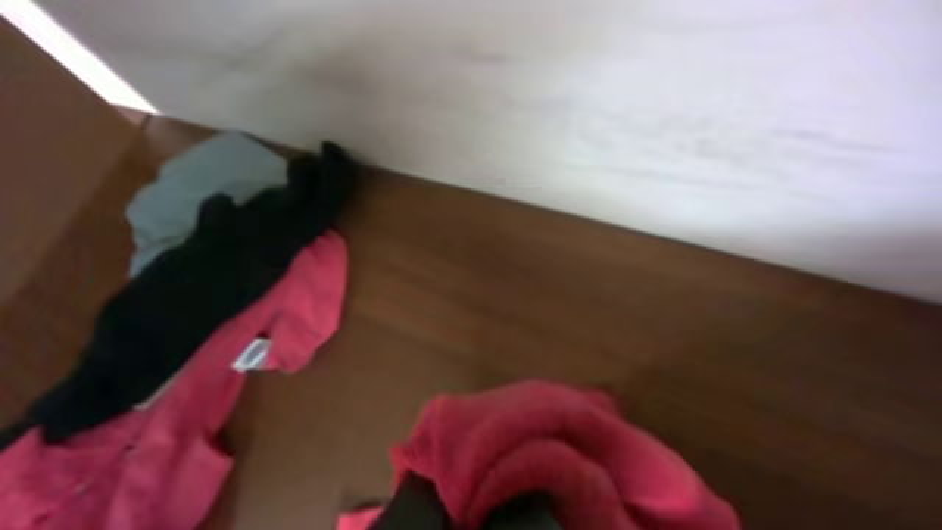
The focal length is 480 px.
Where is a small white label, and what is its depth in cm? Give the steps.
Position in the image: (250, 361)
Opposite edges: (241, 371), (268, 340)
Size in the image = √((268 − 241)² + (371 − 340)²) = 41 px
True size ≈ 3.8 cm
Depth = focal length × true size ÷ size in the image = 480 × 3.8 ÷ 41 = 44.5 cm
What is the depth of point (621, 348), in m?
0.38
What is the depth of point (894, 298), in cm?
35.0
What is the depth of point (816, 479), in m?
0.31
